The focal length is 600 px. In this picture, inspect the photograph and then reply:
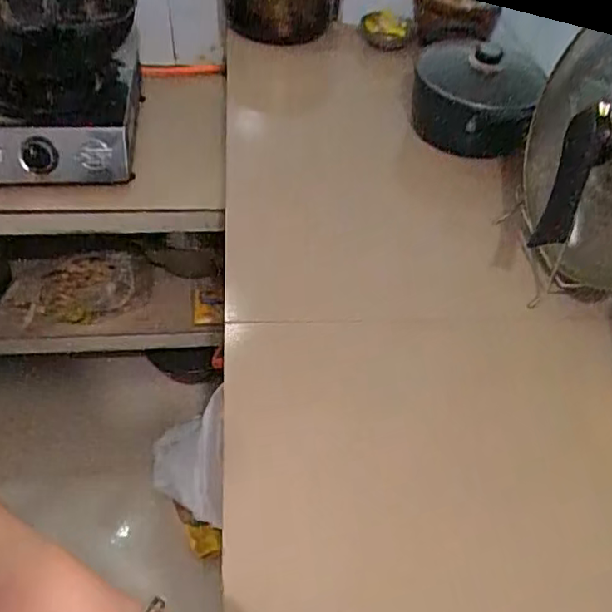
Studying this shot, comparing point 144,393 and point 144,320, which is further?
point 144,393

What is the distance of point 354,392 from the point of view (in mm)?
785

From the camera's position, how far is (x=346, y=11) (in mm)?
1263

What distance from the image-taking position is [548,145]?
78.5 cm

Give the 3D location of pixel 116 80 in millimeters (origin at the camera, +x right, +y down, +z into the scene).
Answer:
(-353, -421, 1111)

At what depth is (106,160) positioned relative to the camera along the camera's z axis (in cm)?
97.5

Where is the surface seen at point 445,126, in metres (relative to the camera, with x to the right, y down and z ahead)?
(0.207, -0.267, 0.886)

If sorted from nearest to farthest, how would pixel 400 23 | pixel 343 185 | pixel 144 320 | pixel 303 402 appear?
pixel 303 402 → pixel 400 23 → pixel 144 320 → pixel 343 185

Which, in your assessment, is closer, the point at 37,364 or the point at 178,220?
the point at 178,220

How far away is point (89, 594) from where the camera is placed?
0.277 metres

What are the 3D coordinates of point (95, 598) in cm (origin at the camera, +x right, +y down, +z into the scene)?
(-9.8, 13.5, 27.6)

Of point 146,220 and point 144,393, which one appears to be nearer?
point 146,220

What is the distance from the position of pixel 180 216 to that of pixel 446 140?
17.83 inches

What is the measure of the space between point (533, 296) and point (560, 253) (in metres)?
0.066

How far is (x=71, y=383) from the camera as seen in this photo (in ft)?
5.034

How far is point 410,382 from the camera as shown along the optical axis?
768 millimetres

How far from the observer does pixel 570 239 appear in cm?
69.3

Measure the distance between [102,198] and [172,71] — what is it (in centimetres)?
38.3

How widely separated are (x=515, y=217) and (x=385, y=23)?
42.3cm

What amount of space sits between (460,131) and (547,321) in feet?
1.061

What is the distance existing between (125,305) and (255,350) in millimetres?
602

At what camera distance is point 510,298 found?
0.750 m

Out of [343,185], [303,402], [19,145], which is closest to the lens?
[303,402]
